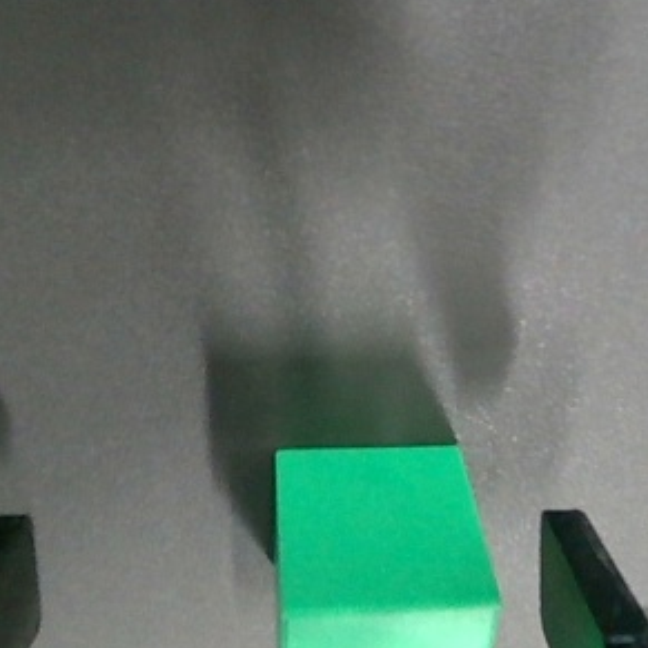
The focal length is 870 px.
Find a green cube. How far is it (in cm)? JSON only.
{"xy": [381, 613], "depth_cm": 13.3}
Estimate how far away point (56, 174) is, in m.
0.123
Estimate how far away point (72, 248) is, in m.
0.129
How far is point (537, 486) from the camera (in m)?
0.167
